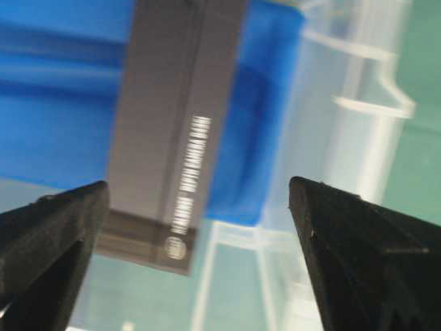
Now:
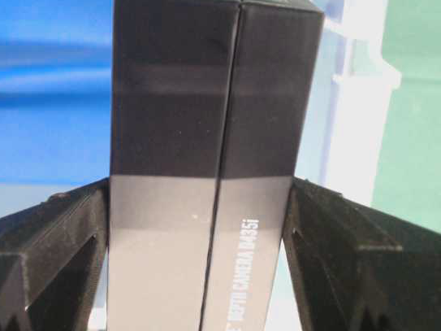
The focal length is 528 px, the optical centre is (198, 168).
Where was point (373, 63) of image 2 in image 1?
[381, 88]
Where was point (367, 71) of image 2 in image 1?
[374, 96]
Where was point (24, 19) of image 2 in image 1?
[29, 5]
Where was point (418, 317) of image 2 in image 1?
on the gripper
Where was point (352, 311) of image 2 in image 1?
on the gripper
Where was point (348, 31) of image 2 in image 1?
[358, 49]
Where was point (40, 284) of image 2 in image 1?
on the gripper
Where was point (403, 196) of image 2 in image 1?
hidden
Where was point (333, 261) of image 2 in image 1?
on the gripper
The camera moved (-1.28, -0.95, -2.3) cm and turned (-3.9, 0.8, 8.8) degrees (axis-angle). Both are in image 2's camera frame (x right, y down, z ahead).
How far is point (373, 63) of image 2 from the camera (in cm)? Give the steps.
In image 1: (381, 88)
Lens distortion: small
With the camera's turn undone = (381, 88) rotated by (3.9, -0.8, -8.8) degrees = (358, 24)
Shift in y = 24 - 63 = -39 px
Pixels from centre = 24 - 168 = -144 px
Depth = (focal length * move down - pixels from centre * move ahead) / shift = (528 * (-0.95) - (-144) * (-2.3)) / (-39) = (-501.6 - 331.2) / (-39) = -832.8 / (-39) = 21.4 cm
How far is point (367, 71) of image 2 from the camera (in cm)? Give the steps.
In image 1: (374, 96)
Lens distortion: small
With the camera's turn undone = (374, 96) rotated by (3.9, -0.8, -8.8) degrees = (352, 34)
Shift in y = 34 - 71 = -37 px
Pixels from centre = 34 - 168 = -134 px
Depth = (focal length * move down - pixels from centre * move ahead) / shift = (528 * (-0.95) - (-134) * (-2.3)) / (-37) = (-501.6 - 308.2) / (-37) = -809.8 / (-37) = 21.9 cm
